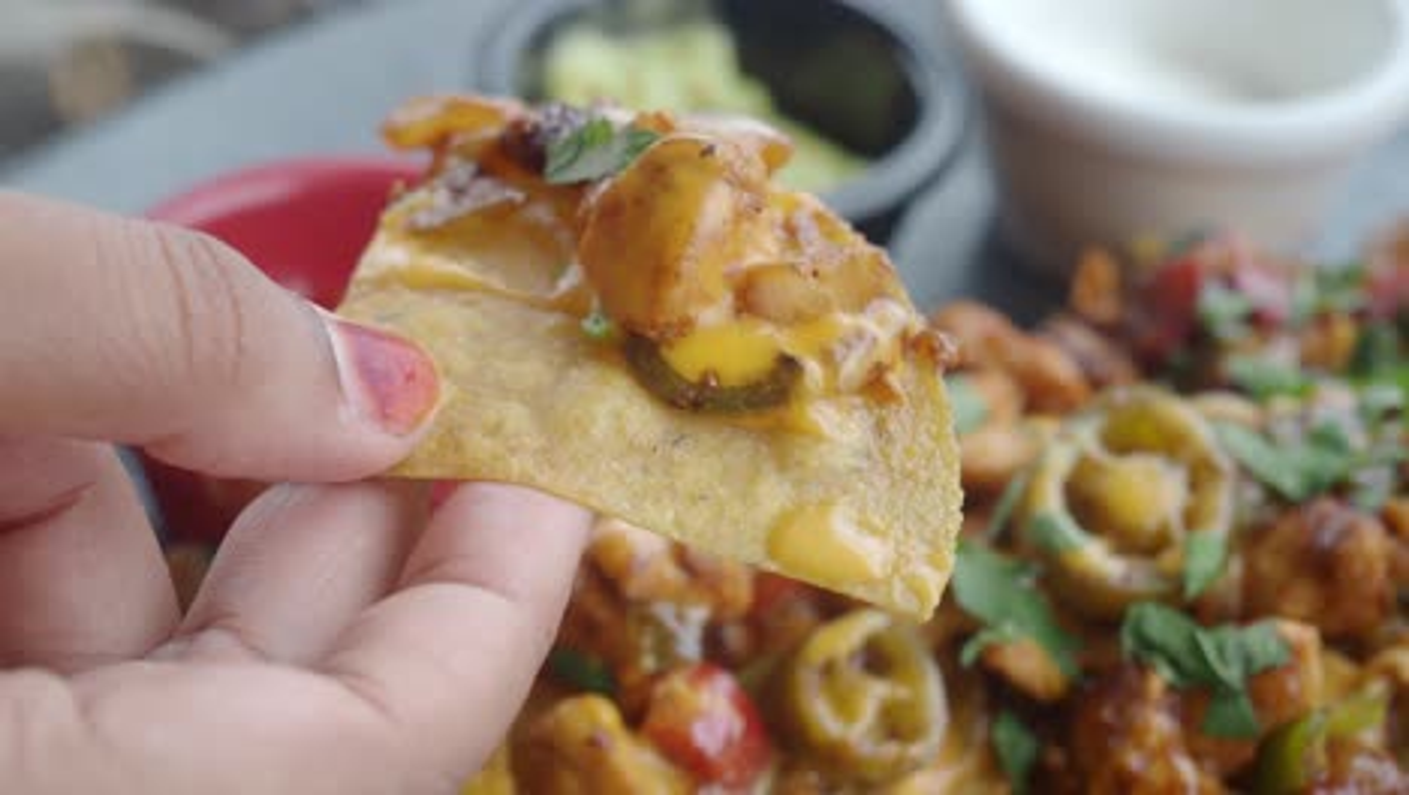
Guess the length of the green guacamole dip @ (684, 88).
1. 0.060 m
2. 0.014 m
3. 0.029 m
1.
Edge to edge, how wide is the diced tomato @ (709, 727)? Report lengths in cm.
1.6 cm
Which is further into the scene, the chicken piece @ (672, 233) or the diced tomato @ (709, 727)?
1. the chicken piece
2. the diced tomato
2.
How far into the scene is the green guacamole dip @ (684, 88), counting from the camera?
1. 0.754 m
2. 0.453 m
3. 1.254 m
2.
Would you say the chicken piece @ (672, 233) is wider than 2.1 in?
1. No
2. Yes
1.
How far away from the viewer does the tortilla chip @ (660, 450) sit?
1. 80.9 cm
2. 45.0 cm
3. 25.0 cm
3.
